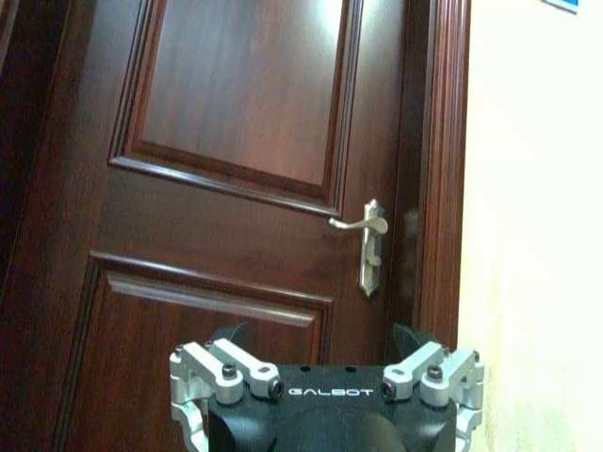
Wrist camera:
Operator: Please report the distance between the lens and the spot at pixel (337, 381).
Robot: 122 mm
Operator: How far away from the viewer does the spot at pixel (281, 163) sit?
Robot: 617 mm
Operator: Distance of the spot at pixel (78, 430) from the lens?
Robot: 501 mm
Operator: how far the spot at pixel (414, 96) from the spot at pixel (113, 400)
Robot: 713 mm
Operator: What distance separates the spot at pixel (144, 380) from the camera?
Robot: 528 mm
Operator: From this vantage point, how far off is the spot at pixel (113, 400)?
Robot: 515 mm
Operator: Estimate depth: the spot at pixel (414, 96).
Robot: 637 mm
